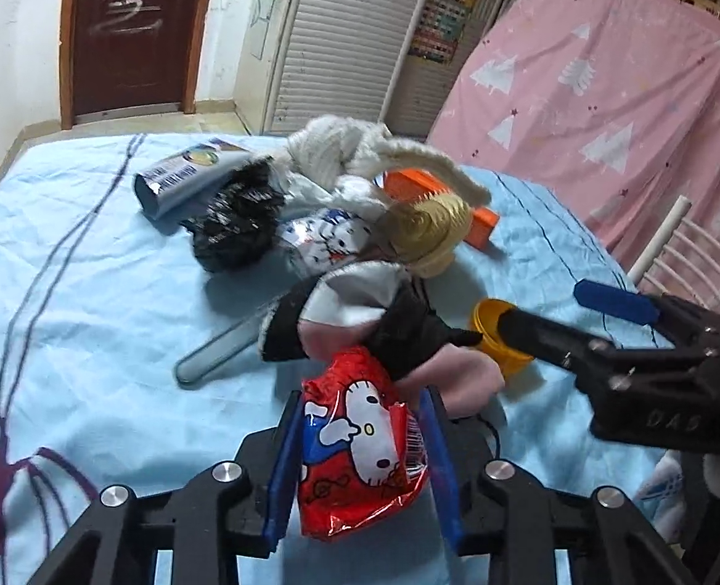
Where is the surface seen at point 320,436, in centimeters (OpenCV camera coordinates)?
(-1.1, 4.0, 10.1)

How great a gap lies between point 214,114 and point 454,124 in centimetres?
151.9

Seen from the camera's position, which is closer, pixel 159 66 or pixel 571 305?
pixel 571 305

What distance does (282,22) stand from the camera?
145.6cm

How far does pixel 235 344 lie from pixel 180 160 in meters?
0.14

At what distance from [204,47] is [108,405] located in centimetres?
246.9

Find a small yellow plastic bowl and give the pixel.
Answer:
[493, 335]

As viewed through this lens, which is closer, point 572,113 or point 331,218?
point 331,218

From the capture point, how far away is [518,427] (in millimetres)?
161

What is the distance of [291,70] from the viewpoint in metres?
1.68

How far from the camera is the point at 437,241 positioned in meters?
0.20

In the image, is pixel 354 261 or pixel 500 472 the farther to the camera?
pixel 354 261

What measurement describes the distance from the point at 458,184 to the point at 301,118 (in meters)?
2.00

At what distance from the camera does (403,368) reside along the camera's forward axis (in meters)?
0.14

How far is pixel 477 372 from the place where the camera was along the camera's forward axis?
14.0cm

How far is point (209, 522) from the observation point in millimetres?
58

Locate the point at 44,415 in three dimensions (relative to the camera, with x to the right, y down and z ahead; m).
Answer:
(-0.125, 0.047, 0.104)

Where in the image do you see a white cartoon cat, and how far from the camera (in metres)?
(360, 452), 0.100 metres

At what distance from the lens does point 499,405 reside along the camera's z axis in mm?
168
